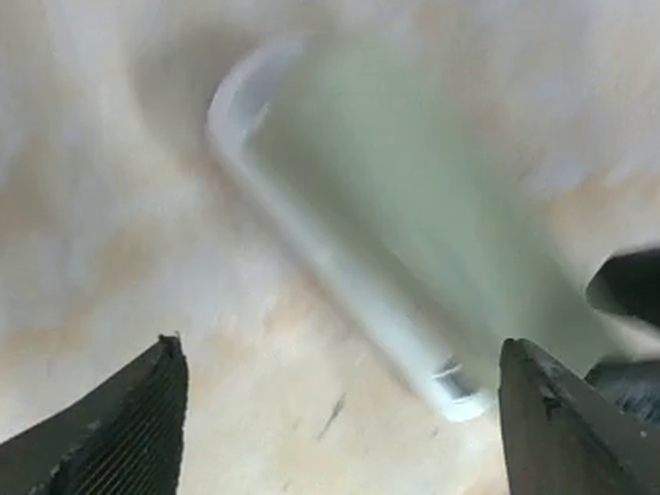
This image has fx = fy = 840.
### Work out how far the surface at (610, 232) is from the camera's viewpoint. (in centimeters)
~23.8 cm.

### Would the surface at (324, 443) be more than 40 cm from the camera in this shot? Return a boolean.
False

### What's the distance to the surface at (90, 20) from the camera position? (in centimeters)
~15.4 cm.

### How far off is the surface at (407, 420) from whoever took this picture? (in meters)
~0.216 m.

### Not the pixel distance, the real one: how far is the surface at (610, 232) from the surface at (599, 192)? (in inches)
~0.6 in.

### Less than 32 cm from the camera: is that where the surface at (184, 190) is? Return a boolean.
True

